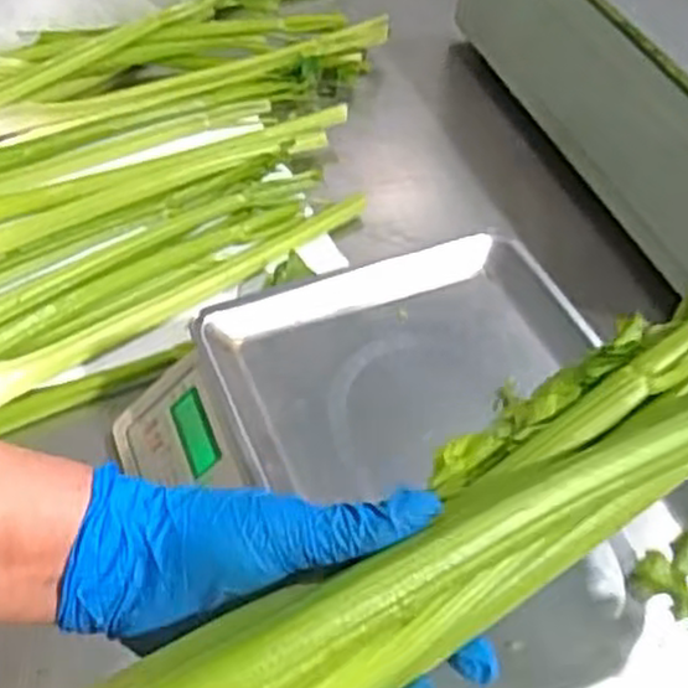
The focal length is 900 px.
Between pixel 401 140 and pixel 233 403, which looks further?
pixel 401 140

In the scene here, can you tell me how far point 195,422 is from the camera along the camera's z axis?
61.4 cm

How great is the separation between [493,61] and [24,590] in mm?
793

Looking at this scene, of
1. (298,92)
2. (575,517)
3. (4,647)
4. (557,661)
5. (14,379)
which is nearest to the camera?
(575,517)

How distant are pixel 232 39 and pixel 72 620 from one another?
2.252 ft

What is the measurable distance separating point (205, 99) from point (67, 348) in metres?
0.32

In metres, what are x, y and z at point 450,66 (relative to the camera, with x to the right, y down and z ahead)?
(0.118, -0.313, 1.020)

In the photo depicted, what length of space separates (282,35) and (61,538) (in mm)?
684

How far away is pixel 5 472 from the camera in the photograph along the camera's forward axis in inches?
13.83

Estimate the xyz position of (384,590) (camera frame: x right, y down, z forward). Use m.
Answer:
(0.013, 0.086, 0.334)

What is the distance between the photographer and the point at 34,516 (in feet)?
1.14

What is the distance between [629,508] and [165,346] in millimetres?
400

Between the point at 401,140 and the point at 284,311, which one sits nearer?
the point at 284,311

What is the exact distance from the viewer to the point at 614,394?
40.4 cm

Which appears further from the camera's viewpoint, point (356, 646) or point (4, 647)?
point (4, 647)

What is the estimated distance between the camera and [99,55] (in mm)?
866

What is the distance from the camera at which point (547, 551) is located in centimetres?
38.5

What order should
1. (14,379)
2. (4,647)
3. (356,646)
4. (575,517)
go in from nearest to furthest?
(356,646), (575,517), (4,647), (14,379)

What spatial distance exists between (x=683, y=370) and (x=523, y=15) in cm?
63.8

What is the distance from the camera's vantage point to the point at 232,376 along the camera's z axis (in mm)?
595

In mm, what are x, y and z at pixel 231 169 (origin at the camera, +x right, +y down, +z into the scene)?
(-100, -155, 787)

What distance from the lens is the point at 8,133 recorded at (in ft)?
2.70

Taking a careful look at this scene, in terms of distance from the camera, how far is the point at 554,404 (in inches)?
15.99
